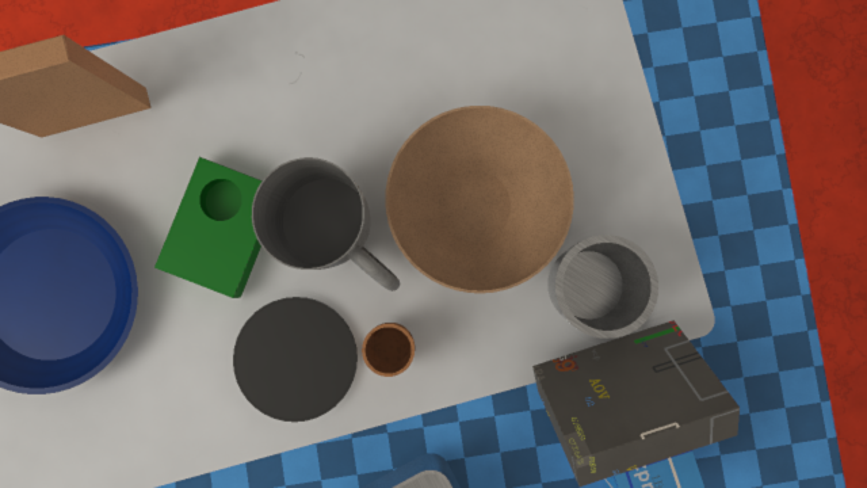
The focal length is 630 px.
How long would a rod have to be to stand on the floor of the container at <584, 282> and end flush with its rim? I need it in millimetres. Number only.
48
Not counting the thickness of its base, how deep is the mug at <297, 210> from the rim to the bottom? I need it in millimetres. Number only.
67
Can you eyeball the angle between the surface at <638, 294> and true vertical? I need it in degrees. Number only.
5
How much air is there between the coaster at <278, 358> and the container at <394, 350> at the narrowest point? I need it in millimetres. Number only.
10
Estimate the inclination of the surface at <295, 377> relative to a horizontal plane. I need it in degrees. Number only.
0
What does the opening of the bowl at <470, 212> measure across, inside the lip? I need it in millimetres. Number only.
121
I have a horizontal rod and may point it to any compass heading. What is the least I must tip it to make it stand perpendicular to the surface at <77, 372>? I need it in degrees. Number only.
54
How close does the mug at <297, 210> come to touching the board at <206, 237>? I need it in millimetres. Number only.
5
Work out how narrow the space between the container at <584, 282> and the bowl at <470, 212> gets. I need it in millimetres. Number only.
5
